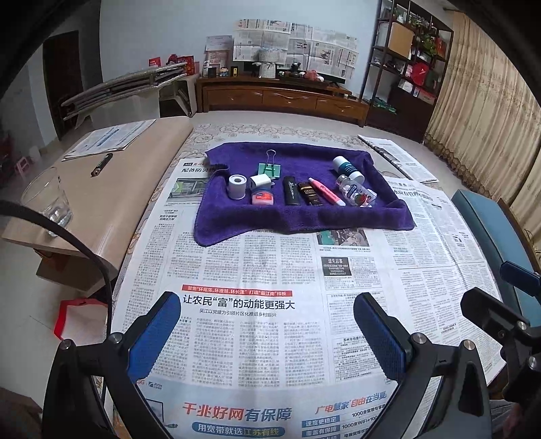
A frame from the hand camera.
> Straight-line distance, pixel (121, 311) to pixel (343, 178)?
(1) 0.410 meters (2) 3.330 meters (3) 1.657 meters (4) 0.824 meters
(1)
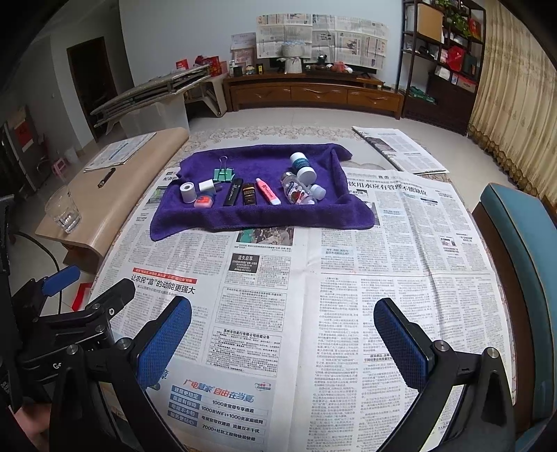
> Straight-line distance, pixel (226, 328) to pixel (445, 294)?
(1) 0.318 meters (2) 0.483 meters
(1)
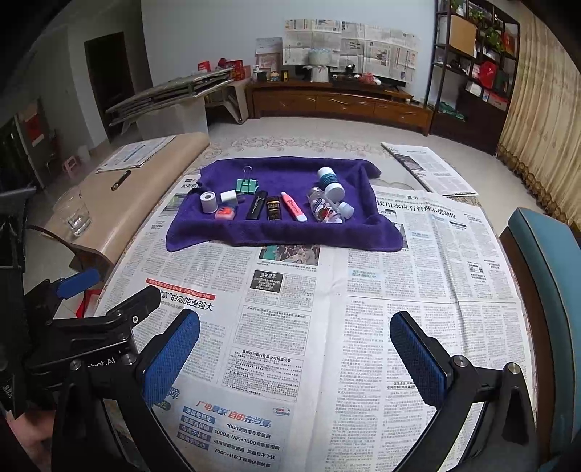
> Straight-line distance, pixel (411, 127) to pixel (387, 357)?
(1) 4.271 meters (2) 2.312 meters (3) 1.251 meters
(2)
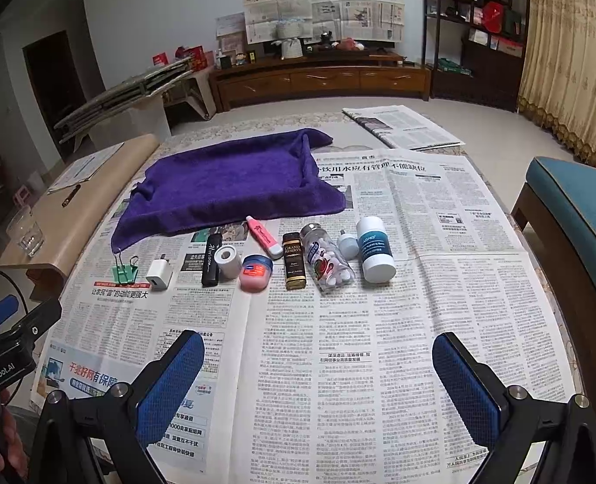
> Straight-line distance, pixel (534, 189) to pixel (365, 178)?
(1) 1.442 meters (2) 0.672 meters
(2)
